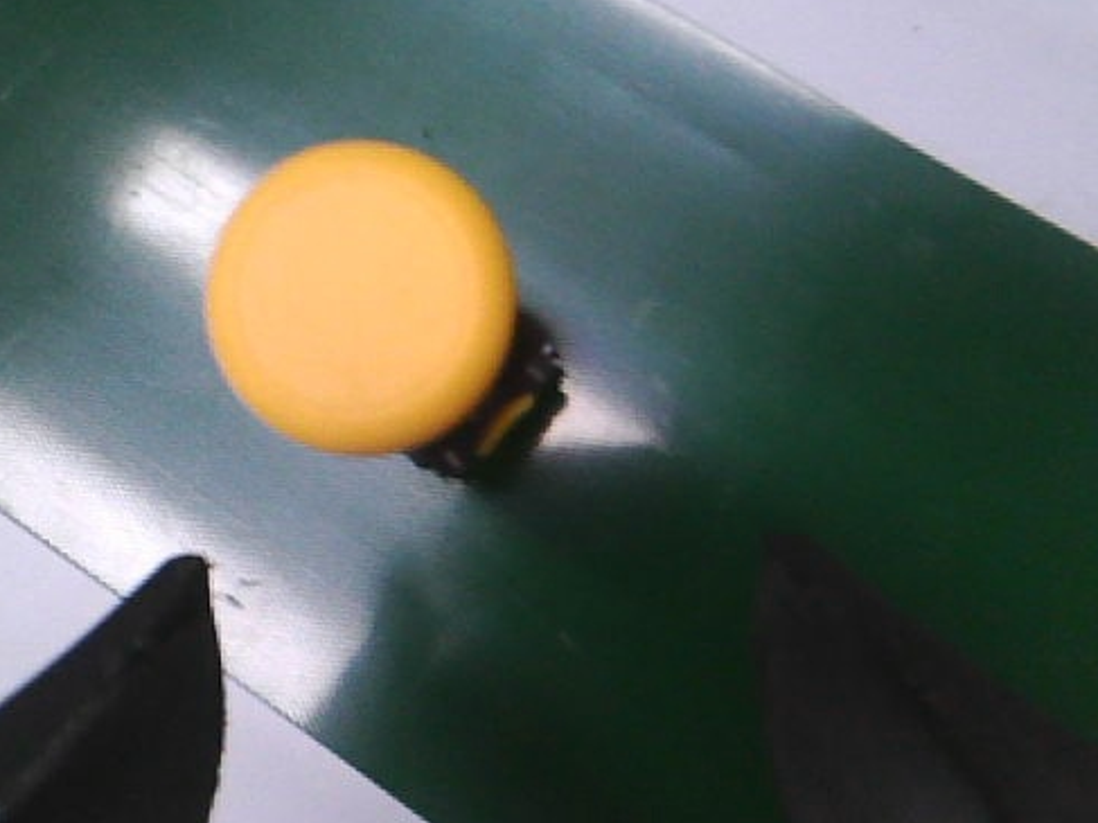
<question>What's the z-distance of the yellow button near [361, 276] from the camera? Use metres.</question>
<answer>0.128 metres, roughly.</answer>
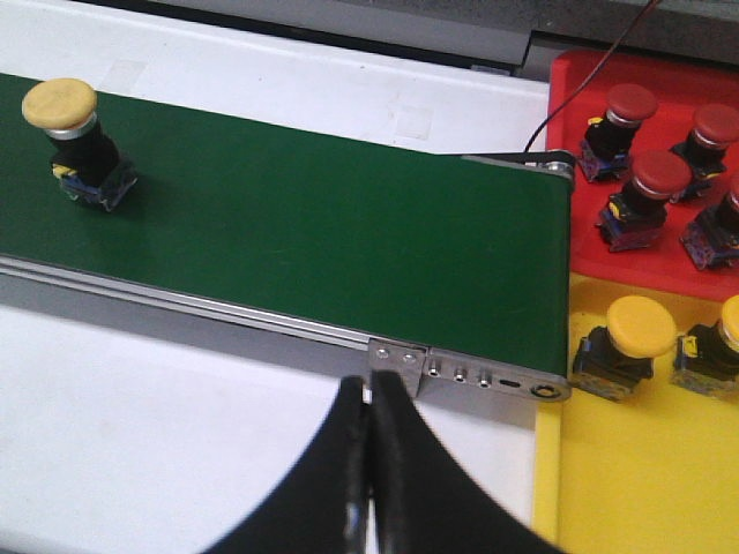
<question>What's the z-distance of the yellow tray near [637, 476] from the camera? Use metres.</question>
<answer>0.345 metres, roughly.</answer>
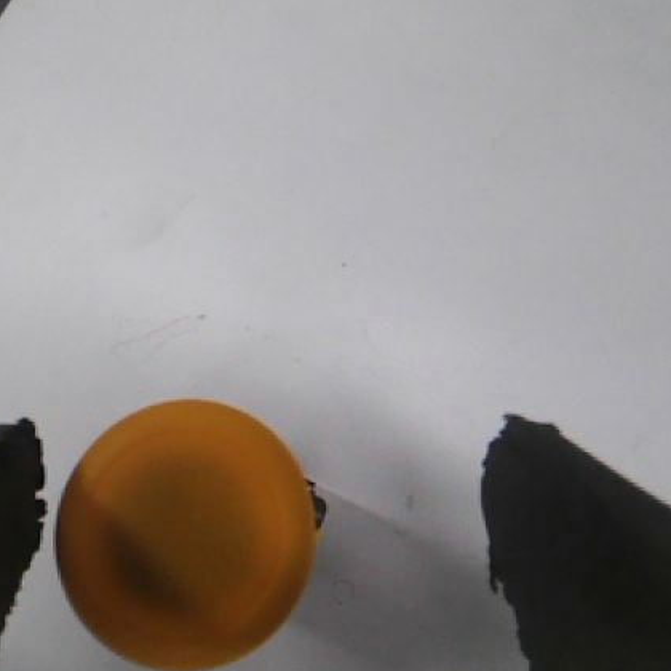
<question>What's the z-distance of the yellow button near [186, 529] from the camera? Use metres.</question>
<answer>0.115 metres, roughly.</answer>
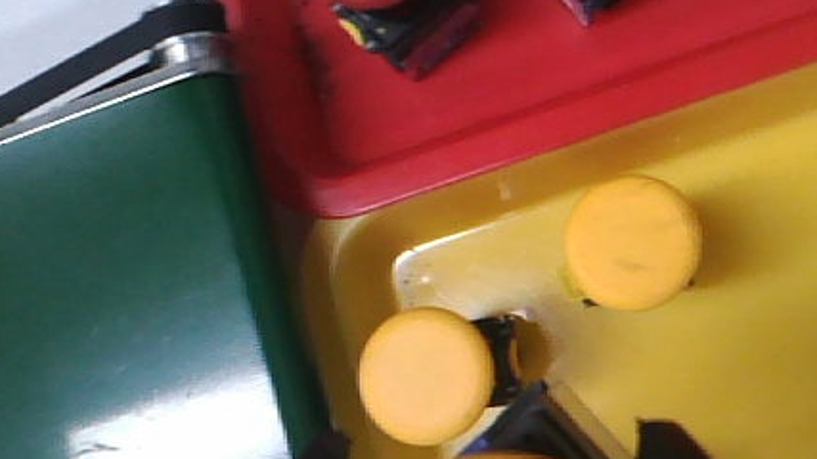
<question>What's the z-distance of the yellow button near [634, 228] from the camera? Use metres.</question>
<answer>0.256 metres, roughly.</answer>
